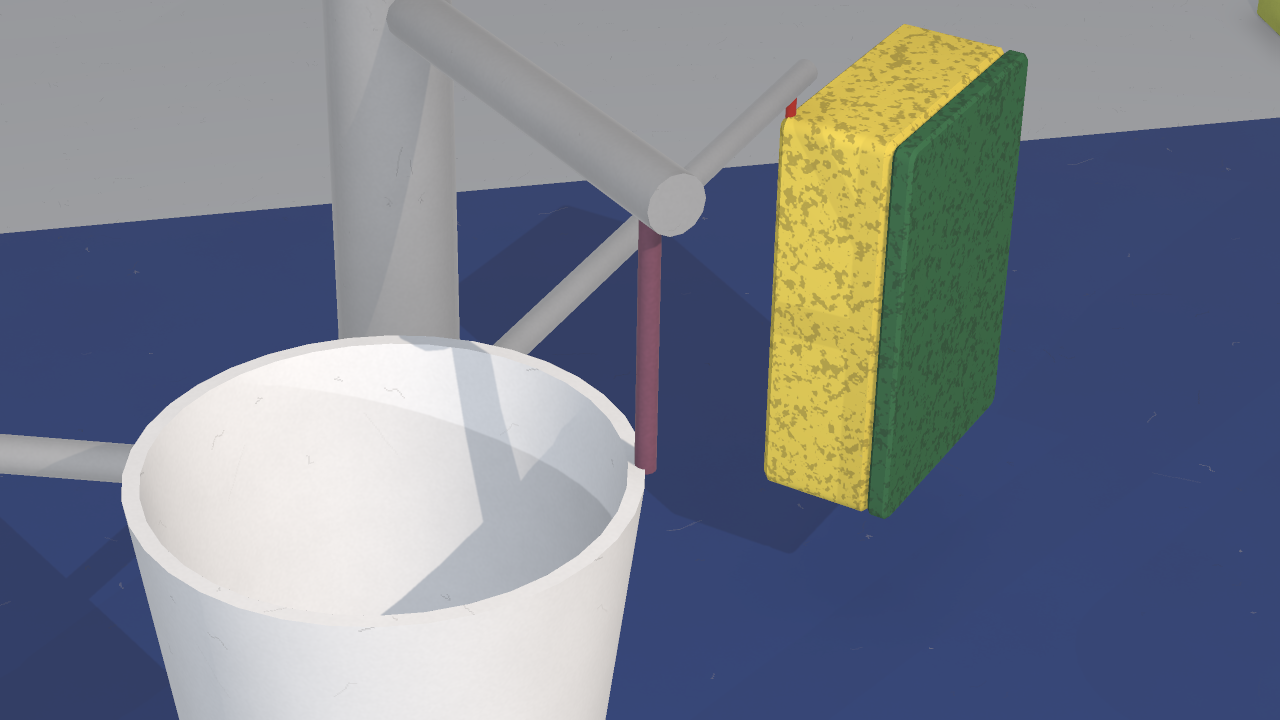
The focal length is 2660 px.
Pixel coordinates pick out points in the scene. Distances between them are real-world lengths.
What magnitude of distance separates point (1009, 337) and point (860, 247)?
0.209m

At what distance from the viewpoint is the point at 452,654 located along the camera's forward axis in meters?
0.422

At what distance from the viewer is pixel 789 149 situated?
27.10 inches

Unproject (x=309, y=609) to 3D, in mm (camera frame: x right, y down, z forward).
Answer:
(-63, 47, 505)

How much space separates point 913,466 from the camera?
0.736 metres

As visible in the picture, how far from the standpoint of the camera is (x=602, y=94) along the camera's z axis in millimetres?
2646

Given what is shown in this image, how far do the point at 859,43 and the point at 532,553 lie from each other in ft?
7.563

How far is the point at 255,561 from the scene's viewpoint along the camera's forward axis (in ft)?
1.617

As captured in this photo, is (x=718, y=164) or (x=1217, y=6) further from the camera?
(x=1217, y=6)

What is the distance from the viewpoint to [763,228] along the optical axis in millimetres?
950

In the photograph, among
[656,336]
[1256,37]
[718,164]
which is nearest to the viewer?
[656,336]

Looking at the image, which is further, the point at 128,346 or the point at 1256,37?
the point at 1256,37

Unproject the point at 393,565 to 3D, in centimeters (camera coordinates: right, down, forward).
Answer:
(-4.7, 3.9, 50.7)

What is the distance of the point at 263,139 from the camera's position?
2.550 m

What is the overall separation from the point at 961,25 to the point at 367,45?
2.359m

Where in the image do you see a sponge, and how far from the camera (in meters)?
[891, 265], 0.688 meters

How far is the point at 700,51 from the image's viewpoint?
2.736 meters

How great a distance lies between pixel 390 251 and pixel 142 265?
0.423 metres
